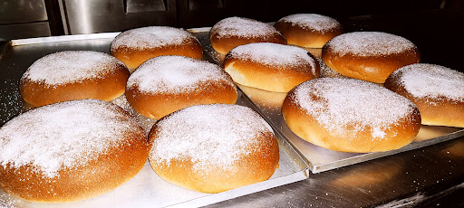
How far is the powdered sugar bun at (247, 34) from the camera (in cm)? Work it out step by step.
Endpoints: (211, 46), (282, 34)
Actual span ≈ 9.7 cm
Span in the image = √((282 − 211)² + (46 − 34)²) = 72 px
Focal length ≈ 370 px
Distance from the camera = focal length × actual span / span in the image = 370 × 9.7 / 72 = 49.8 cm
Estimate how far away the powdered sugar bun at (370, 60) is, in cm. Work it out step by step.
Endpoints: (325, 43), (418, 62)
Actual span ≈ 11.2 cm
Span in the image = √((418 − 325)² + (62 − 43)²) = 95 px
Distance from the camera = focal length × actual span / span in the image = 370 × 11.2 / 95 = 43.6 cm
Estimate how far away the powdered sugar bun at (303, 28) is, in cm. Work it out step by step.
Endpoints: (274, 27), (342, 27)
Actual span ≈ 9.5 cm
Span in the image = 342 − 274 = 68 px
Distance from the camera = focal length × actual span / span in the image = 370 × 9.5 / 68 = 51.7 cm
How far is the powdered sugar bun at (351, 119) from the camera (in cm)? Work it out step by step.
Endpoints: (281, 110), (421, 120)
Actual span ≈ 11.5 cm
Span in the image = √((421 − 281)² + (120 − 110)²) = 140 px
Distance from the camera = focal length × actual span / span in the image = 370 × 11.5 / 140 = 30.4 cm
